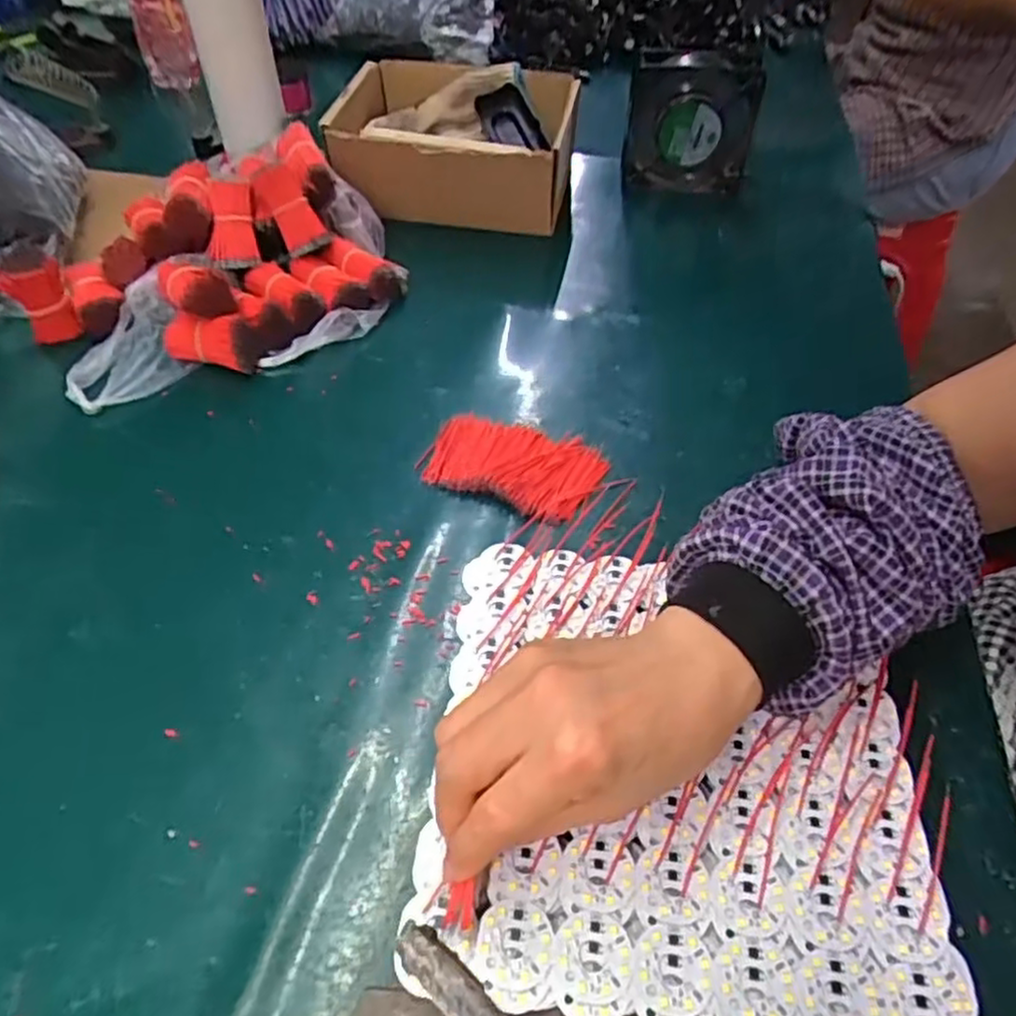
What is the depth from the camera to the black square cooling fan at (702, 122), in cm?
71.5
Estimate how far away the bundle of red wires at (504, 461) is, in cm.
49.6
